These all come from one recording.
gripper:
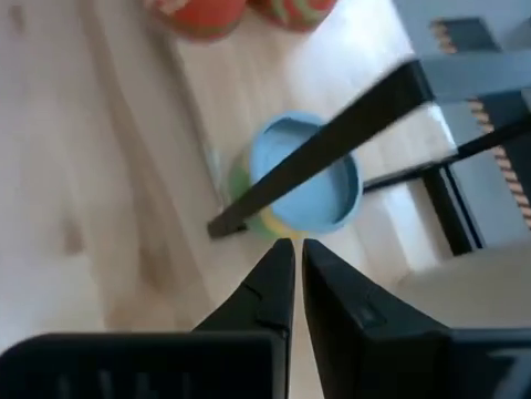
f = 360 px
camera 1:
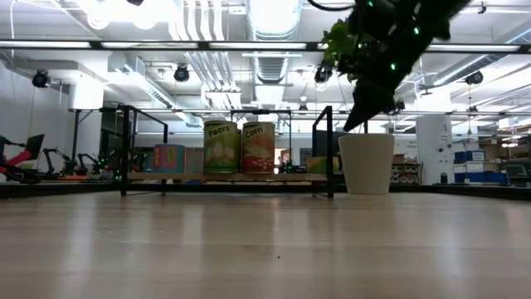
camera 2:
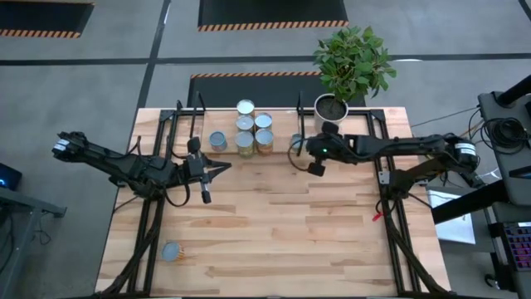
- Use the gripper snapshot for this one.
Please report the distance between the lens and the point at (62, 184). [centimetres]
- From the lens, the point at (62, 184) is about 21.1 cm away.
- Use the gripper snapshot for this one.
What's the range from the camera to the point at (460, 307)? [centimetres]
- The depth of the point at (460, 307) is 19.9 cm.
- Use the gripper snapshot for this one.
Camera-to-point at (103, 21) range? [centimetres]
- The photo places the point at (103, 21) at a depth of 24.8 cm.
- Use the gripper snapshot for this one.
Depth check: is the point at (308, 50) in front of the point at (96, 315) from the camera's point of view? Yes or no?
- no
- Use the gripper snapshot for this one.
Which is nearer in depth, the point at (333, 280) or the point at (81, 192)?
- Measured from the camera, the closer of the point at (333, 280) and the point at (81, 192) is the point at (333, 280).
